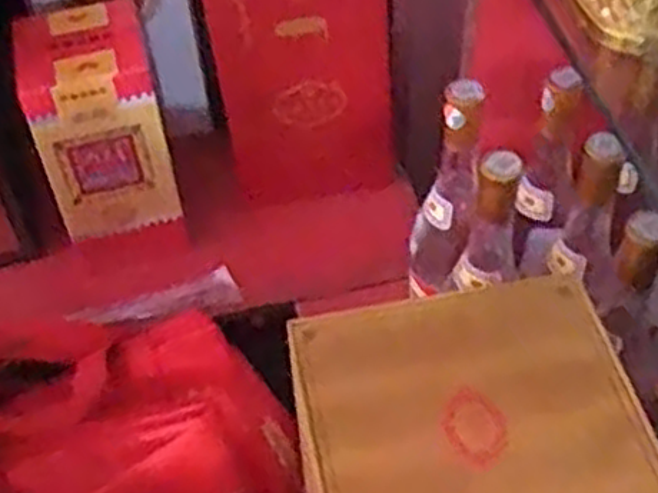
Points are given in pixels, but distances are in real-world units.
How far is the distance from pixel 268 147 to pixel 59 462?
0.364 m

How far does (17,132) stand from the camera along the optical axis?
0.916 meters

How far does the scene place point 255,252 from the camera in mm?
1057

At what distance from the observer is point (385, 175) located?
104.2 cm

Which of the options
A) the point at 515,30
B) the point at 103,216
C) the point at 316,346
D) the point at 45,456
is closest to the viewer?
the point at 316,346

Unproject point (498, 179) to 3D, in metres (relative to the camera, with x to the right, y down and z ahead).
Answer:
(0.114, -0.045, 0.663)

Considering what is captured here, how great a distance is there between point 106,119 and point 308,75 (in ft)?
0.654

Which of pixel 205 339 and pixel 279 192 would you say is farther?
pixel 279 192

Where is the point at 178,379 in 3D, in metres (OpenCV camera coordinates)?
(-0.134, 0.118, 0.857)

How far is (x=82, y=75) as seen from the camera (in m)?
0.823

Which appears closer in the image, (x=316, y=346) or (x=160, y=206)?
(x=316, y=346)

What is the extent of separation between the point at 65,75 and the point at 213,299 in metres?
0.253

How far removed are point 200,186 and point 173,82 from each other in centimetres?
12.5

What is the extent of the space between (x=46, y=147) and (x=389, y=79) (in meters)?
0.338

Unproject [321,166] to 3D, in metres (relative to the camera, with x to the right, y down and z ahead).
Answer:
(-0.009, -0.083, 1.016)

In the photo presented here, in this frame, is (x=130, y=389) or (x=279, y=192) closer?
(x=130, y=389)

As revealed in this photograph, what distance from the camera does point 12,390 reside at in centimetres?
93.5

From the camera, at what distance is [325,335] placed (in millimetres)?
600

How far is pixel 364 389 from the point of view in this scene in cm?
59.1

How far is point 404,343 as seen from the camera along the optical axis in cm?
60.1

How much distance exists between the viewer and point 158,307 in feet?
3.062

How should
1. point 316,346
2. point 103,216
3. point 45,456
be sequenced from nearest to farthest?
point 316,346 < point 45,456 < point 103,216

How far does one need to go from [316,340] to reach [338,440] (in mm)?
62
